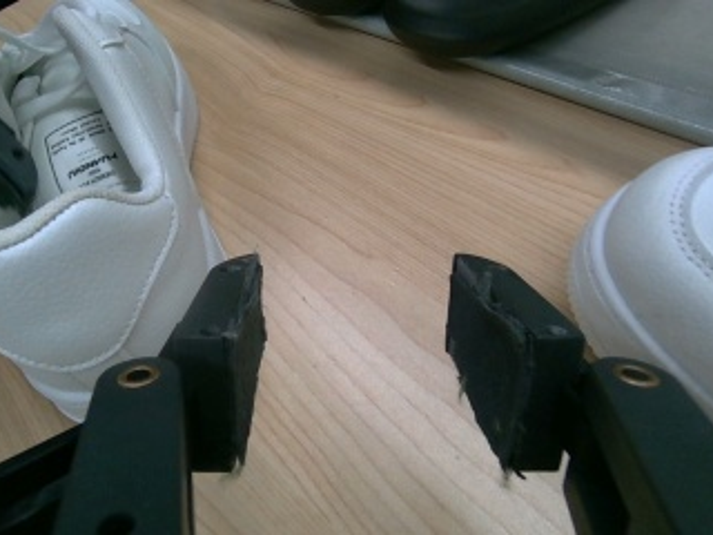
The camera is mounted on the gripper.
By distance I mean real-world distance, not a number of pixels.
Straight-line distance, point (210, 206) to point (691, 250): 19.8 centimeters.
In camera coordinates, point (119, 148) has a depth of 18.2 centimeters.
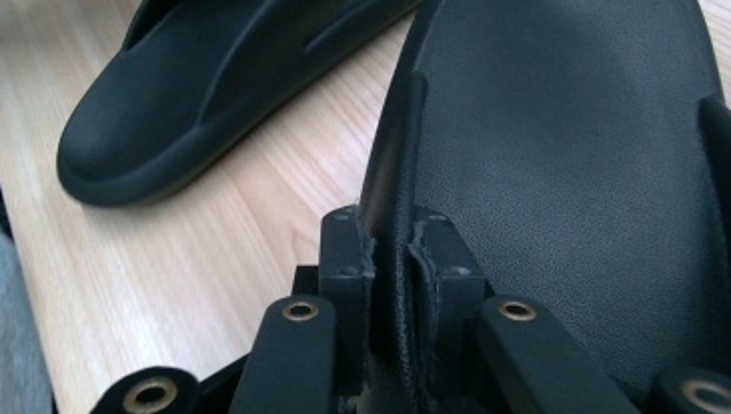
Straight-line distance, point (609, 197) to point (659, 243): 1.9 centimeters.
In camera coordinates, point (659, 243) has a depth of 13.0 centimeters.
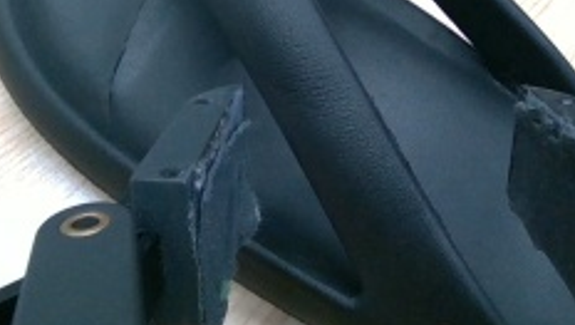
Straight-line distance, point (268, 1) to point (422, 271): 7.6 centimeters.
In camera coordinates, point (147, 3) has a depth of 17.8 centimeters.
